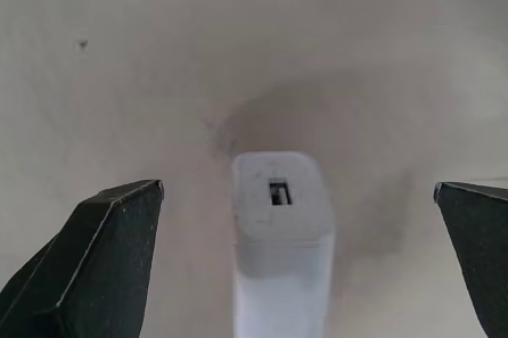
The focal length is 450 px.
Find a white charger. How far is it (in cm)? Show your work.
Position in the image: (284, 214)
Edges: (236, 263), (332, 263)
Size in the image = 332 − 236 = 96 px
Actual size ≈ 2.0 cm
Depth = focal length × actual size / size in the image = 450 × 2.0 / 96 = 9.4 cm
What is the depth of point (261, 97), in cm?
10.9
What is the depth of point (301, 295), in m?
0.096
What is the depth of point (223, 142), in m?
0.113
